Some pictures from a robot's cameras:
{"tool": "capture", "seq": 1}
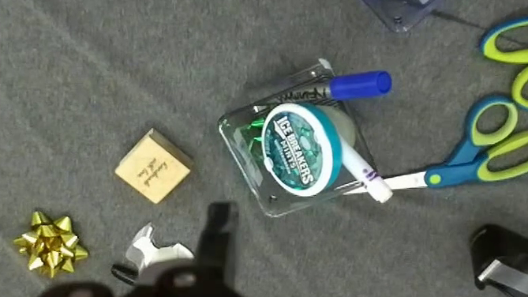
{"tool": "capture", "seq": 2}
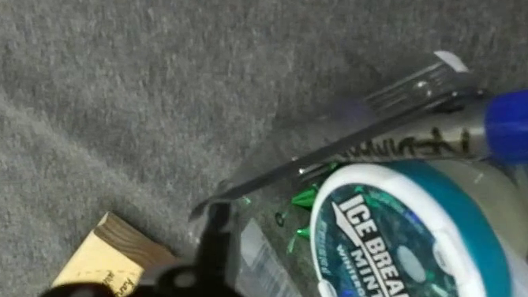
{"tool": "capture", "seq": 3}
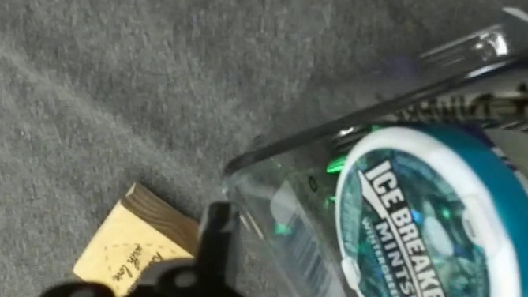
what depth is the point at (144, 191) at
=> Approx. 26.9 centimeters
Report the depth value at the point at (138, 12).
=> Approx. 23.8 centimeters
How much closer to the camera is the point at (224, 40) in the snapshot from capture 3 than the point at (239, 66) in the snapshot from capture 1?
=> 28.2 centimeters
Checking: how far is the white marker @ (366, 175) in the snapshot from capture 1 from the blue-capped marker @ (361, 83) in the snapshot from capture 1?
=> Approx. 9.5 centimeters
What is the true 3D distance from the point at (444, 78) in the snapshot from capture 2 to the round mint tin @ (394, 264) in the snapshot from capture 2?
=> Approx. 7.7 centimeters
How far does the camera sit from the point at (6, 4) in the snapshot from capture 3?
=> Approx. 25.3 centimeters
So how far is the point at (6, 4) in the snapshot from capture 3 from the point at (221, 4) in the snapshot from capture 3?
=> Approx. 9.6 centimeters
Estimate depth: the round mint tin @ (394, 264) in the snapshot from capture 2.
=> Approx. 18.4 centimeters
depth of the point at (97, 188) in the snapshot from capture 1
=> Approx. 58.4 centimeters
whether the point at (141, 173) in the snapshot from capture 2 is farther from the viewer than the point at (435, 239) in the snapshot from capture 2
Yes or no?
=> Yes
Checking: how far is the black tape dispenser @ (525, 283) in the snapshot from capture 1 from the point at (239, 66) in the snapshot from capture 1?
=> Approx. 31.6 centimeters
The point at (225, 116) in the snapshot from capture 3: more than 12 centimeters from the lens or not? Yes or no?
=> Yes
